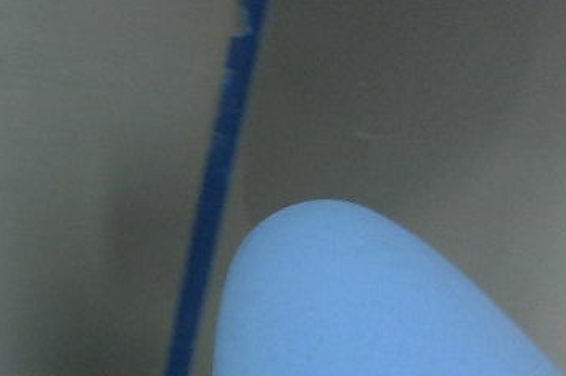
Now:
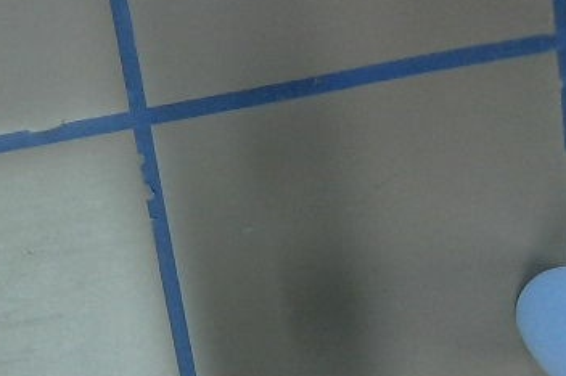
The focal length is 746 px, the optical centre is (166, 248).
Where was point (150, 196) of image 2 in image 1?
[241, 31]
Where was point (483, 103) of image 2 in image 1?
out of view
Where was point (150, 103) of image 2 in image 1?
out of view
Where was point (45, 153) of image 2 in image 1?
out of view
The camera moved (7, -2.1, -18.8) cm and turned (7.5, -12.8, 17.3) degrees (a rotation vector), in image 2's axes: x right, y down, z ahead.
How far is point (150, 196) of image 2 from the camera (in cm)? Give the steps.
Same point in image 1: (241, 31)
Lens distortion: small
With the camera's turn undone = (241, 31) rotated by (-7.5, 12.8, -17.3) degrees = (353, 89)
Parallax in x = 353 − 150 = 203 px
Pixels from centre = 353 − 166 = 187 px
Depth = (focal length × move right − pixels from centre × move ahead) ÷ parallax = (746 × 7 − 187 × (-18.8)) ÷ 203 = (5222 − (-3515.6)) ÷ 203 = 8737.6 ÷ 203 = 43.0 cm
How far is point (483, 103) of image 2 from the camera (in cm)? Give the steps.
Same point in image 1: out of view, so can't triangulate
Estimated depth ≈ 42.2 cm
